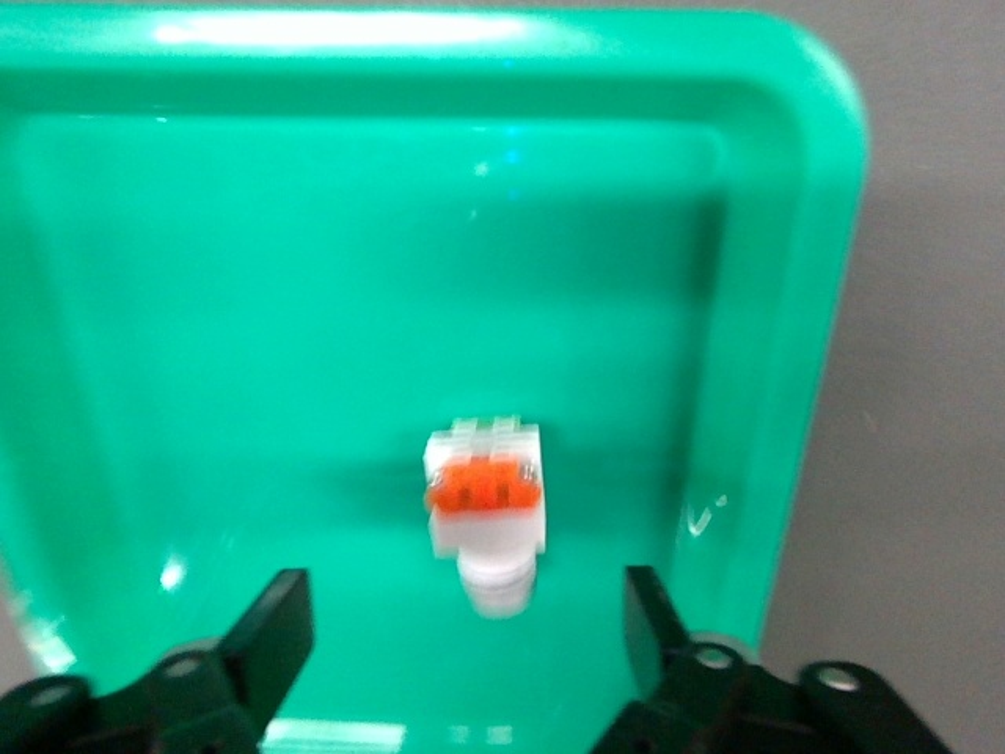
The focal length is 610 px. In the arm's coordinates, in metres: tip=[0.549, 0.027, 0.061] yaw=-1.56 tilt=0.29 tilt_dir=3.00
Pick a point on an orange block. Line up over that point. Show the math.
Orange block: pixel (487, 503)
Going straight down, the gripper lands at: (480, 530)
Gap right in the picture ~ 0.003 m
Gap up in the picture ~ 0.011 m
Picture right, in the arm's axes = (cos(yaw), sin(yaw)) = (cos(-1.56), sin(-1.56)) = (0.011, -1.000)
Picture up, in the arm's axes = (-sin(yaw), cos(yaw)) = (1.000, 0.011)
Move = gap right * picture right + gap up * picture up = 0.003 * (0.011, -1.000) + 0.011 * (1.000, 0.011) = (0.011, -0.003) m
New position = tip + move = (0.549, 0.027) + (0.011, -0.003) = (0.560, 0.024) m
Distance to move = sqrt(0.011**2 + (-0.003)**2) = 0.011 m
Lined up before moving (within 0.02 m)? 0.011 < 0.02, so yes
